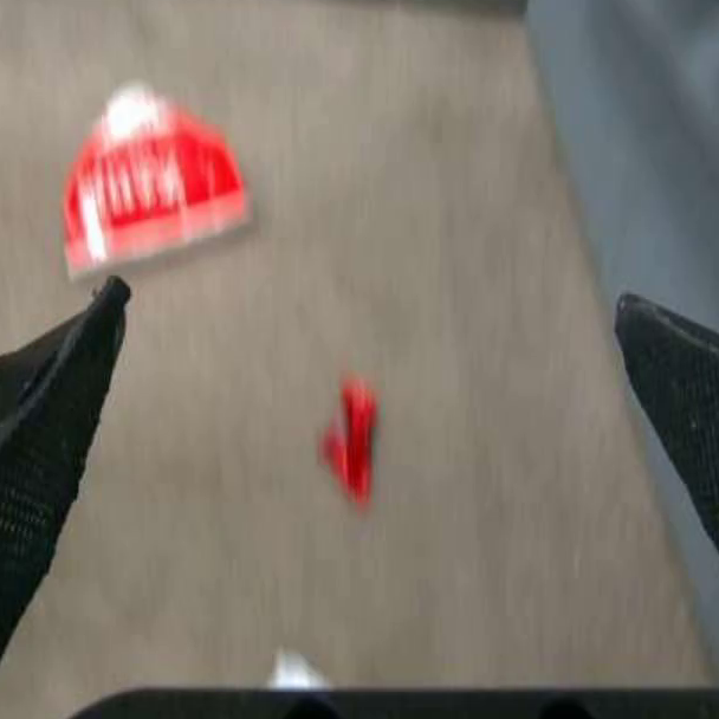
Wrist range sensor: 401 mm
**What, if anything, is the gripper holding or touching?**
The gripper is open and doesn't appear to be holding anything.

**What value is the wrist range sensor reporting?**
401 mm

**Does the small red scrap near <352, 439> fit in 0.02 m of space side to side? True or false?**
false

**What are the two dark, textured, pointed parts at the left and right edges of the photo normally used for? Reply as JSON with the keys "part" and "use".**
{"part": "gripper fingers", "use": "grasping and holding objects"}

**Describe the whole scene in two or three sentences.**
Two dark gripper fingers reach in from the left and right over a plain brownish-grey surface. A blurry red piece lies between them, and a larger red and white item with pale lettering is at the upper left. A blue-grey surface runs along the right side, and a bit of something white shows at the bottom.

